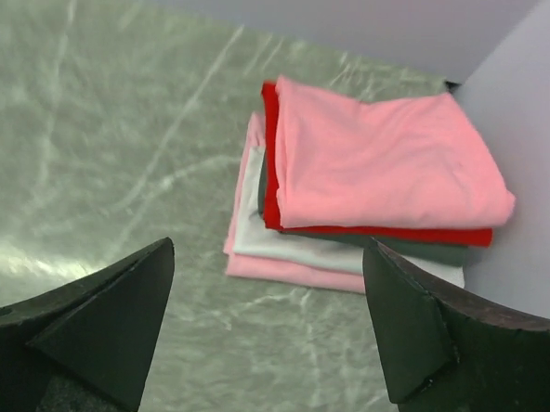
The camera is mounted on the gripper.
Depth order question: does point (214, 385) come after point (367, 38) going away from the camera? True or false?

False

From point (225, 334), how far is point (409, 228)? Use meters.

0.227

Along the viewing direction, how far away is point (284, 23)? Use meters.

0.534

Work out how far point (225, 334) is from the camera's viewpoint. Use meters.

0.398

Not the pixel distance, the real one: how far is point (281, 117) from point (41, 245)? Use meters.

0.297

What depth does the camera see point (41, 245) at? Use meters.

0.400

